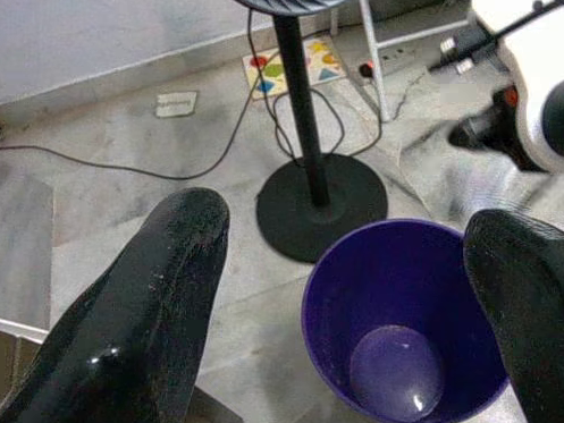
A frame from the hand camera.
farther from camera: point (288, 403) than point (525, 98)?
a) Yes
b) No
a
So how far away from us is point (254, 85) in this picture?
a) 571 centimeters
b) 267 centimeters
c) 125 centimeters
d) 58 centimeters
c
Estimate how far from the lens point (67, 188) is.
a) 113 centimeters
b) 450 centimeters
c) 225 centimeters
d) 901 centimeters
a
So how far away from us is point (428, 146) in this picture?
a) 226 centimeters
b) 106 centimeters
b
